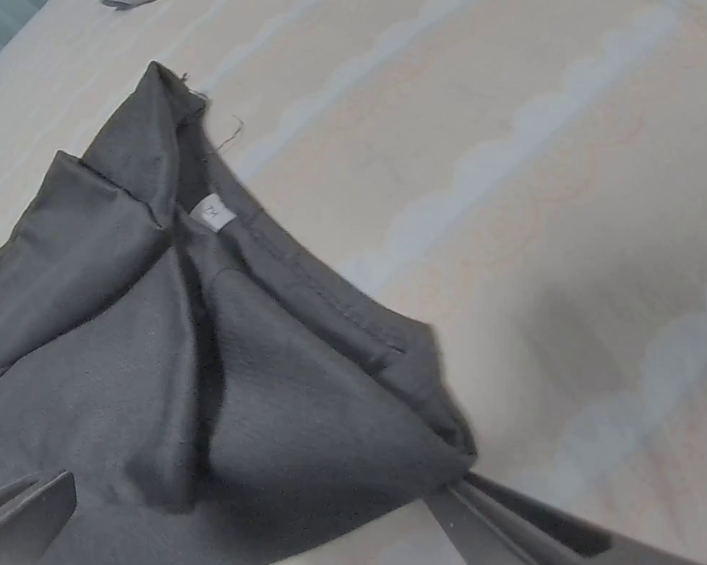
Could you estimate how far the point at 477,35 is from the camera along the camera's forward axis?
0.475ft

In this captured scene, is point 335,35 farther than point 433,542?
Yes

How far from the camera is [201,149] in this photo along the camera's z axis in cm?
16.0

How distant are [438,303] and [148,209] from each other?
0.362 ft

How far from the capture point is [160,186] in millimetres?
132

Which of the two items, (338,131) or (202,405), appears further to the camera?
(338,131)

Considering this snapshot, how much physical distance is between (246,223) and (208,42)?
0.521ft

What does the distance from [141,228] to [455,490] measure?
0.132 m

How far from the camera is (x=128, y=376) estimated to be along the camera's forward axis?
0.362 feet

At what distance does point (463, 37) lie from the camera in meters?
0.146

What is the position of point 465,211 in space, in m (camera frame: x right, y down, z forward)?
(0.035, -0.021, 0.117)

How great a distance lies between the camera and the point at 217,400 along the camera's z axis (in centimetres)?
10.3

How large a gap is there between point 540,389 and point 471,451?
0.076 feet

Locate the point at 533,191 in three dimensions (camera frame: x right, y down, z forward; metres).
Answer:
(0.056, -0.027, 0.114)

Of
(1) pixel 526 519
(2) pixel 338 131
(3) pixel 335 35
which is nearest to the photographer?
(1) pixel 526 519

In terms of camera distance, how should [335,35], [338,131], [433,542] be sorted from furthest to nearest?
[335,35], [338,131], [433,542]

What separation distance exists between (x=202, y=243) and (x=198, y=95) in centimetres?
10.1

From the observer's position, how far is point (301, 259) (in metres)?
0.126

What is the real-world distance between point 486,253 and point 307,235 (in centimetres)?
5.9

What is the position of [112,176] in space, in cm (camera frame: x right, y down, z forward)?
(-11.1, -5.2, 14.8)

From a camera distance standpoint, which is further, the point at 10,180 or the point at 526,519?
the point at 10,180

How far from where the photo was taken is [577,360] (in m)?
0.094

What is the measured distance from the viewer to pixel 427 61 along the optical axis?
0.481ft
